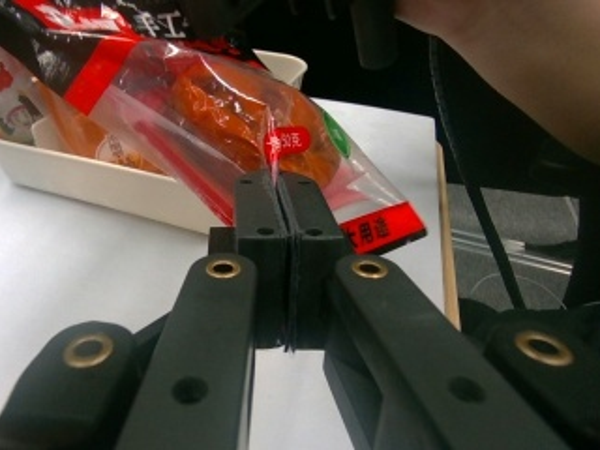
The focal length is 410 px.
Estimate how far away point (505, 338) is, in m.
0.061
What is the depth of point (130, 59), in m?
0.150
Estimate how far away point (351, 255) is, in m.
0.082
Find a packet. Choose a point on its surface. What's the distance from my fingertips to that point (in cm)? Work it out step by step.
Where the fingertips would meet: pixel (263, 207), depth ≈ 10.8 cm
Packet: pixel (194, 107), depth ≈ 14.7 cm
Ahead = object depth - fingertip depth = 14.7 - 10.8 = 3.9 cm
Right of the fingertips ≈ -2.3 cm
Down from the fingertips ≈ -3.8 cm
Distance = √(ahead² + right² + down²) = √(3.9² + (-2.3)² + (-3.8)²) = 5.9 cm
